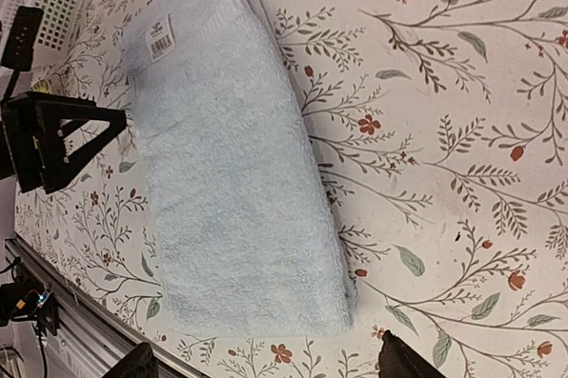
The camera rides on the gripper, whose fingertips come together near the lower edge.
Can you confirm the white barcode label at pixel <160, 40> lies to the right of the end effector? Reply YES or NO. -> NO
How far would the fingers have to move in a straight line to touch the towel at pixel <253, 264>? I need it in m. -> 0.144 metres
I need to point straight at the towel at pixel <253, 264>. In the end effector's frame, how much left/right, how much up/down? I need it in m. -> 0.009 metres to the left, 0.062 metres down
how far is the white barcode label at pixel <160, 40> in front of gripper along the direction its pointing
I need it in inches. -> 10.8 inches
